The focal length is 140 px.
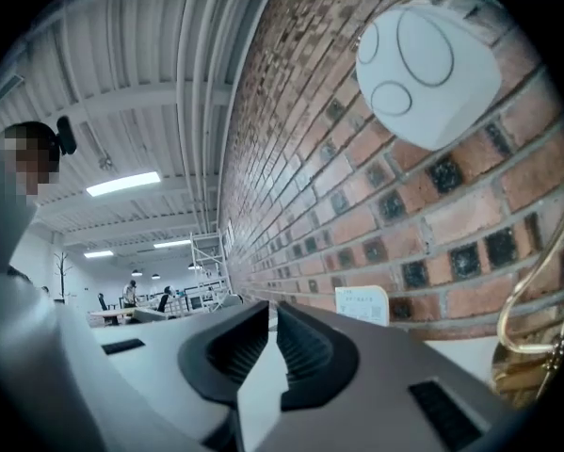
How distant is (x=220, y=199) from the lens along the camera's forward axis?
2379mm

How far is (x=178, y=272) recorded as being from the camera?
12.601 ft

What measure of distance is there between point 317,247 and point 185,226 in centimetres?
424.2

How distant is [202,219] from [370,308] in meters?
4.030

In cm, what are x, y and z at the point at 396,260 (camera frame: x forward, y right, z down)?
(21.2, 20.3, 6.0)

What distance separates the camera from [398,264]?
0.687 ft

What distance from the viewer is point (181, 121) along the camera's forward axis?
3.704 ft

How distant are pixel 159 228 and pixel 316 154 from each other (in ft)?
14.632

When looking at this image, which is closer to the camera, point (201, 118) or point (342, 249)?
point (342, 249)

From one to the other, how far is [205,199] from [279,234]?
104.77 inches

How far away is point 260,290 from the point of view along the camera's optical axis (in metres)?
0.947

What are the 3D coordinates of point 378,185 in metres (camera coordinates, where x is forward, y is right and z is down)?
(0.227, 0.175, -0.073)

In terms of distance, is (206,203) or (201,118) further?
(206,203)

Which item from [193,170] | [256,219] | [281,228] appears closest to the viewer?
[281,228]

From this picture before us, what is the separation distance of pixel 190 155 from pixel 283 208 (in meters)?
1.981

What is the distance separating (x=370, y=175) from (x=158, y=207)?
165.43 inches

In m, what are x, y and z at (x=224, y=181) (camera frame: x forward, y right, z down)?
(1.759, -0.758, -0.599)

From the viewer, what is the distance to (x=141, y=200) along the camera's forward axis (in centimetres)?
235.3

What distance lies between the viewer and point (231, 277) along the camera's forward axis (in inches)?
95.27

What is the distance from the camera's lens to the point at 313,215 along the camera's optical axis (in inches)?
15.56

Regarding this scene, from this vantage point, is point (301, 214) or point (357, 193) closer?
point (357, 193)

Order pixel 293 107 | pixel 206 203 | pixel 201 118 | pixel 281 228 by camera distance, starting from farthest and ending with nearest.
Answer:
pixel 206 203, pixel 201 118, pixel 281 228, pixel 293 107

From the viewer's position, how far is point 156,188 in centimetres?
207.7
